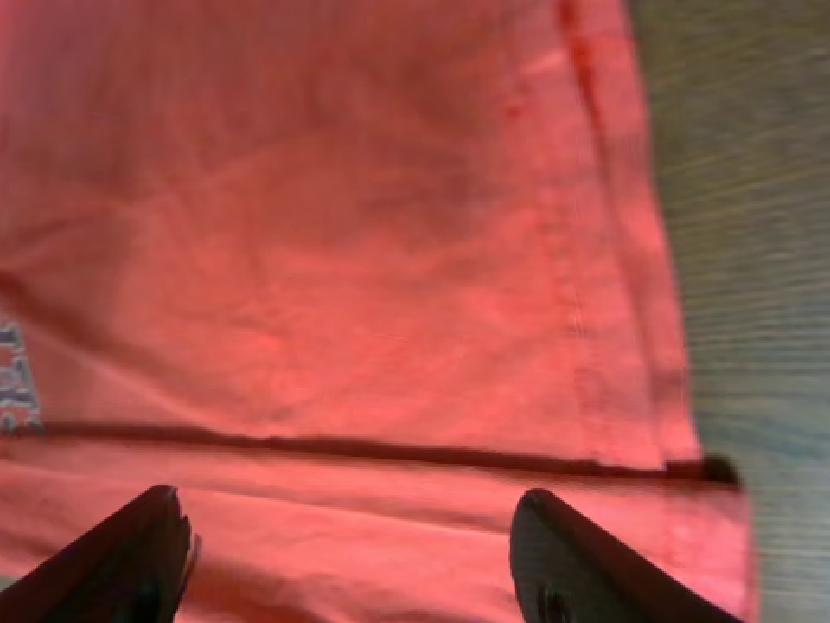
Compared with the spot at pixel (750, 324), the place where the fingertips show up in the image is lower.
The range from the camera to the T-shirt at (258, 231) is 22.3cm.
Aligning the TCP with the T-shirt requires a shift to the left.
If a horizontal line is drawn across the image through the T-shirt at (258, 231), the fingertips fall below it.
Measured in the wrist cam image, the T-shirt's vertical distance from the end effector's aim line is 0.7cm up.
